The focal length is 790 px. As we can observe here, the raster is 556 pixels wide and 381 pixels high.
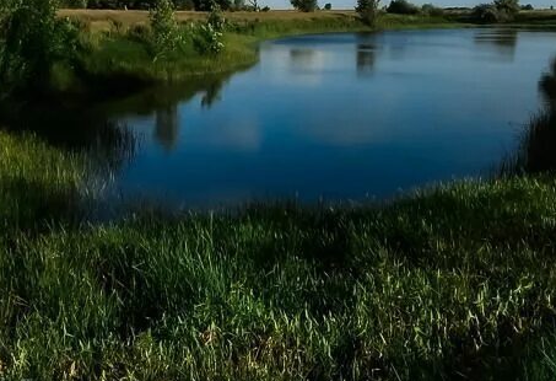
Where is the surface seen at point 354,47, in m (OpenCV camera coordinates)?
(6.47, -12.17, 66.35)

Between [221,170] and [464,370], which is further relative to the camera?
[221,170]

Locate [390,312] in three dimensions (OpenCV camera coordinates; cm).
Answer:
(106, 115, 748)

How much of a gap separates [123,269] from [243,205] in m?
3.66

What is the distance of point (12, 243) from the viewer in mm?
9764

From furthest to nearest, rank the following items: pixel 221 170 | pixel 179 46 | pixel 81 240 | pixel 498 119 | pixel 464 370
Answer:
pixel 179 46
pixel 498 119
pixel 221 170
pixel 81 240
pixel 464 370

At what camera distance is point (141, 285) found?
8.41 meters

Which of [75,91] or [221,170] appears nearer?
[221,170]

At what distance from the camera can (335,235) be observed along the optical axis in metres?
9.85

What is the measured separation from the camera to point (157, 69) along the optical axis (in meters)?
32.6

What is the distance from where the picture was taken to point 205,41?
3998 centimetres

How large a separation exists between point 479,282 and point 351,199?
18.8 ft

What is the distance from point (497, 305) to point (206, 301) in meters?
2.82

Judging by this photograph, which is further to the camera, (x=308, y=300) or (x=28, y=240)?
(x=28, y=240)

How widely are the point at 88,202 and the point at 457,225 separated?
6.23 m

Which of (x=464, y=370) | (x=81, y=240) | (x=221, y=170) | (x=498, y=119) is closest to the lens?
(x=464, y=370)

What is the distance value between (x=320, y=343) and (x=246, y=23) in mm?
67889

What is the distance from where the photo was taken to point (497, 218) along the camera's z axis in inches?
413

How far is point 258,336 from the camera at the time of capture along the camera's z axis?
23.2 feet

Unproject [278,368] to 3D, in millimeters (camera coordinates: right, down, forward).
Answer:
(-1, 1476, 6635)

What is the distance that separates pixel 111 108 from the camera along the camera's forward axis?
24.5 meters

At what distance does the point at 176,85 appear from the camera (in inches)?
1248

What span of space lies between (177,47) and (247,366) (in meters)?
31.2
